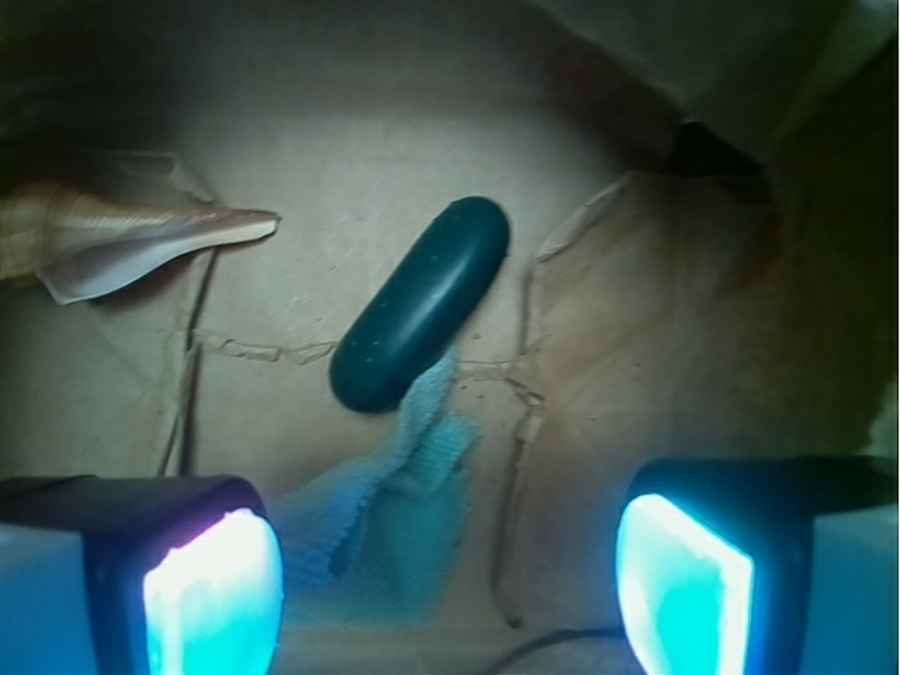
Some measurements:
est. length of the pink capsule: Not in frame
blue cloth (x, y): (401, 513)
seashell position in the image: (125, 238)
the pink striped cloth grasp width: No pink striped cloth in this image
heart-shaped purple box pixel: Heart-shaped purple box not visible
dark teal capsule position in the image: (422, 300)
